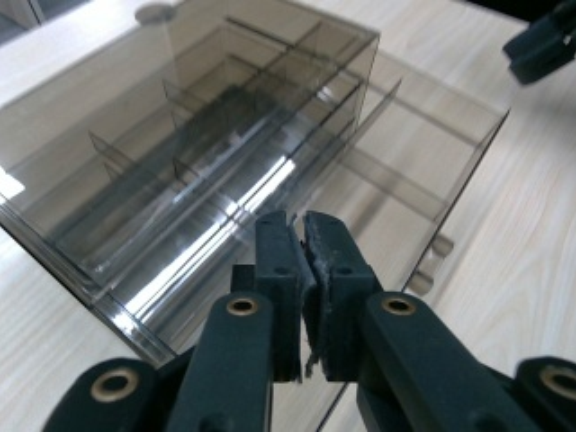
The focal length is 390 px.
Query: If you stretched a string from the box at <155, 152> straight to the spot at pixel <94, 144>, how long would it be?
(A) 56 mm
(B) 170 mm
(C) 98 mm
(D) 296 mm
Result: A
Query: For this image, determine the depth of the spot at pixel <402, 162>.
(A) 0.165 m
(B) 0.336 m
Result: B
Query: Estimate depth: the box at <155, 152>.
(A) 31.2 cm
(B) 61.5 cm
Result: A
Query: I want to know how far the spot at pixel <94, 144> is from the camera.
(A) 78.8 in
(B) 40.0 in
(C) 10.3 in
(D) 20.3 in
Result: C
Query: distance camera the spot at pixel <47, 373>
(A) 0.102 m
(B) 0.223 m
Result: B
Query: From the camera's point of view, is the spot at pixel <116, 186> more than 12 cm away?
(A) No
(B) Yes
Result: B
